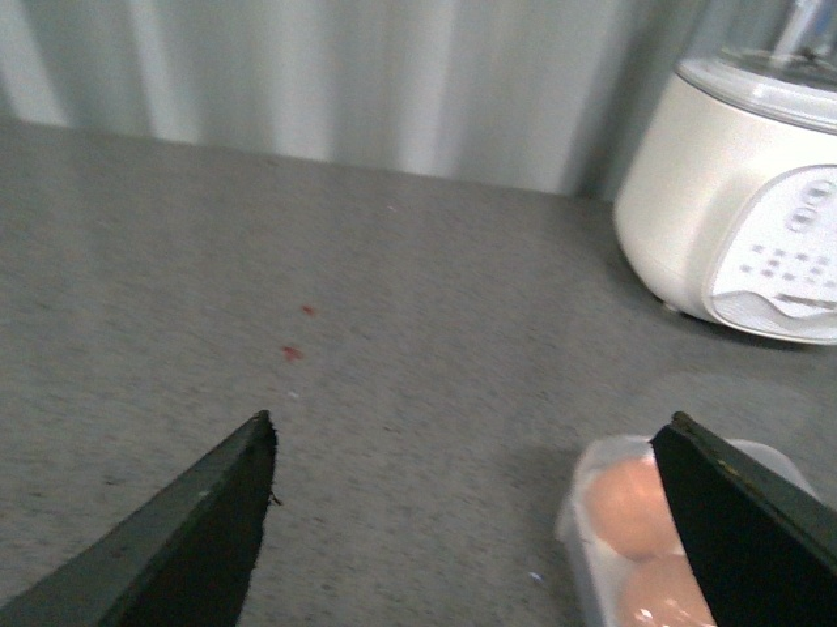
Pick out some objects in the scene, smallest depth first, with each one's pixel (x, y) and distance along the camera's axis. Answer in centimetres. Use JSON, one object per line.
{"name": "clear plastic container", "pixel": [600, 572], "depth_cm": 20.2}
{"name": "white rice cooker", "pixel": [726, 205], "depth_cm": 35.5}
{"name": "white curtain", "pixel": [553, 96], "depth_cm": 55.7}

